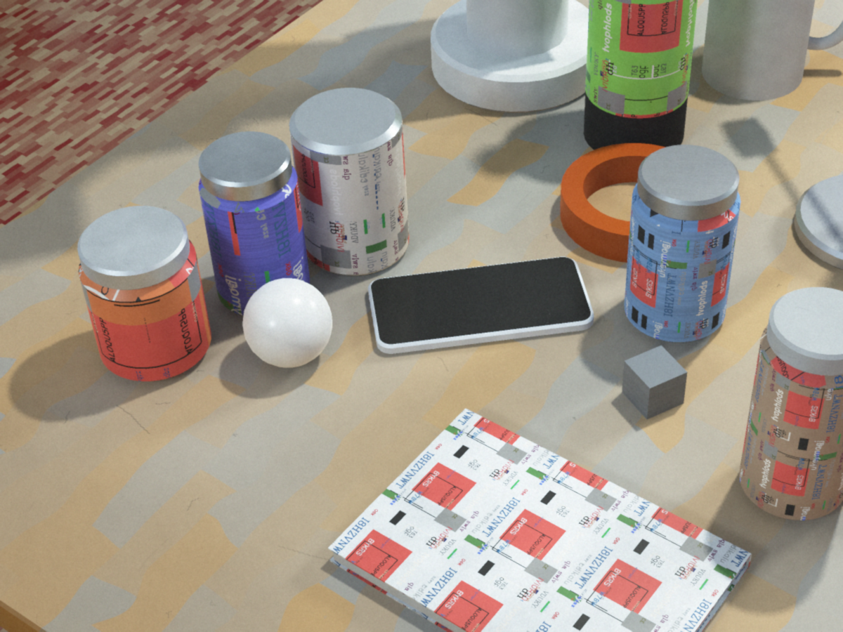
**Give the depth of the block at pixel (654, 382) relative to the camera. Measure in centimetres.**
Roughly 87.7cm.

**Give the depth of the book at pixel (532, 544) relative to the camera. Measure in centimetres.**
Roughly 80.9cm.

**Give the depth of the phone at pixel (479, 305) relative to the camera. Measure in centimetres.**
Roughly 96.2cm.

**Give the depth of the ball at pixel (287, 322) relative to the camera. Measure in centimetres.**
Roughly 89.9cm.

**Give the depth of pixel (825, 45) relative to the camera. Measure in centimetres.**
Roughly 113.9cm.

**Give the depth of pixel (787, 494) relative to the camera. Measure in centimetres.**
Roughly 80.9cm.

